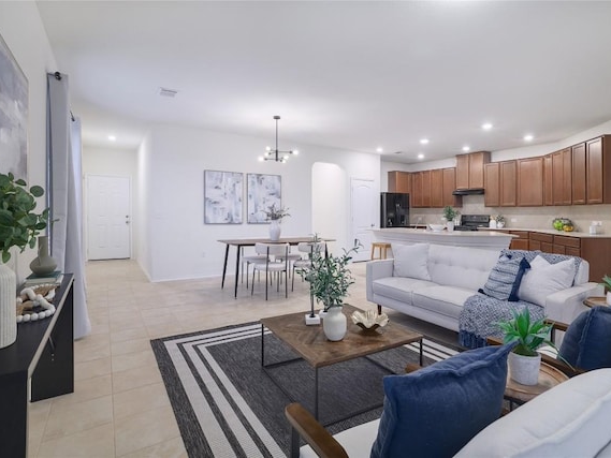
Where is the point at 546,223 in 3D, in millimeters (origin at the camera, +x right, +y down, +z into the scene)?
(4935, -110, 6984)

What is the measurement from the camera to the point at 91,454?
165 cm

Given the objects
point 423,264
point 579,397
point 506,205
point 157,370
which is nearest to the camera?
point 579,397

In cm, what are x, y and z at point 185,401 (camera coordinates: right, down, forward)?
(-77, 111, 212)

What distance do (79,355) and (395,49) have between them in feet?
12.7

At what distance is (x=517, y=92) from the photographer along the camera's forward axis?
4.20 meters

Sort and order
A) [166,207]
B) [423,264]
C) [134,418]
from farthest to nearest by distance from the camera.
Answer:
[166,207], [423,264], [134,418]

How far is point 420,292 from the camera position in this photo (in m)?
3.27

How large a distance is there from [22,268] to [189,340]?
1.47m

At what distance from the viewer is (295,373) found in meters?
2.51

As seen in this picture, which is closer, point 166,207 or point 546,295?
point 546,295

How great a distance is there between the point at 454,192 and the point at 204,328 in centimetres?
708

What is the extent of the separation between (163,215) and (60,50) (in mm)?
3021

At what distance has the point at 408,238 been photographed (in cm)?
521

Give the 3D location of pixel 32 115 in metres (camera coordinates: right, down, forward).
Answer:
(-1.99, -0.83, 2.38)

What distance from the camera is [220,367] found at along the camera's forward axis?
2586mm

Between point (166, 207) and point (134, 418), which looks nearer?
point (134, 418)

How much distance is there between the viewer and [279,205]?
22.6ft

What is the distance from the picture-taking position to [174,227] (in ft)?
19.3

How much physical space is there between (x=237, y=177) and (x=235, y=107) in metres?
1.83

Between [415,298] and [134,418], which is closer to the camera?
[134,418]

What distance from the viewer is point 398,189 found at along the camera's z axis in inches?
368

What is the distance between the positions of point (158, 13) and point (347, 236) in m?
6.23
